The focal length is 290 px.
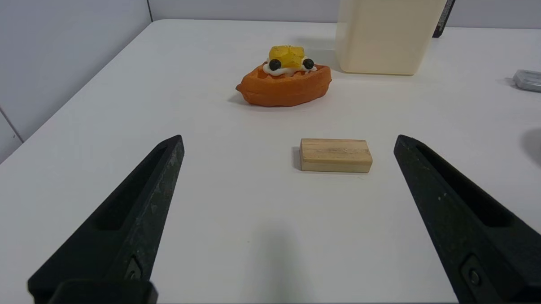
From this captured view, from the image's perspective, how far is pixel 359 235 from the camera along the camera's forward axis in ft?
0.704

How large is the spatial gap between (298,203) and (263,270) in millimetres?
63

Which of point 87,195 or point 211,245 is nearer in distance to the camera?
point 211,245

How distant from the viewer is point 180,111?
0.332m

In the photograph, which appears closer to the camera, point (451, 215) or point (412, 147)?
point (451, 215)

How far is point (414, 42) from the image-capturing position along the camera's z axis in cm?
36.7

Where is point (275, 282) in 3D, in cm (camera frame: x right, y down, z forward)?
(0.3, 8.4, 18.7)

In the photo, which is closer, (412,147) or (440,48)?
(412,147)

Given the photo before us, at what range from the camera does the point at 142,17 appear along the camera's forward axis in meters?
0.553

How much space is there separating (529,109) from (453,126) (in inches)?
4.62

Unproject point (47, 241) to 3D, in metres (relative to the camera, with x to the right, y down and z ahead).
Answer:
(-0.161, 0.065, 0.204)

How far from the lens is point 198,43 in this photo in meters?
0.487

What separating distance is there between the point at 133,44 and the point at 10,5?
0.204 metres

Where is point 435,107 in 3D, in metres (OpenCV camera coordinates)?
(0.198, -0.053, 0.349)

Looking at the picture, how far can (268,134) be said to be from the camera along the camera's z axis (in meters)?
0.302

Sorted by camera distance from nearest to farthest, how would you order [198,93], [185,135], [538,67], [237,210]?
[237,210] < [185,135] < [198,93] < [538,67]

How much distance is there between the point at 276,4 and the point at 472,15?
0.392 m

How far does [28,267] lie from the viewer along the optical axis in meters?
0.189

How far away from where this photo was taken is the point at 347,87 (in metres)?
0.379

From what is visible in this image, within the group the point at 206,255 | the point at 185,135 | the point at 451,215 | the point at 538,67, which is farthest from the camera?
the point at 538,67

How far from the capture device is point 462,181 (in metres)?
0.091

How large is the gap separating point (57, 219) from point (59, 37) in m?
0.249

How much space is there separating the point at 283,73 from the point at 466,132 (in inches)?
8.20
